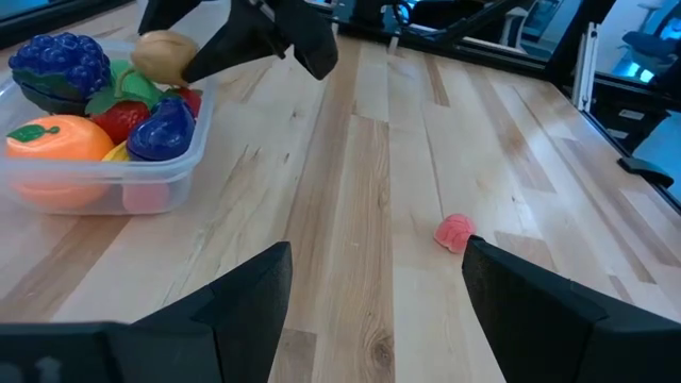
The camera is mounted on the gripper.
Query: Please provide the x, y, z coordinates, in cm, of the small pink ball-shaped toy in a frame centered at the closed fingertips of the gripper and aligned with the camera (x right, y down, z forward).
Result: (7.1, 0.7, 14.4)
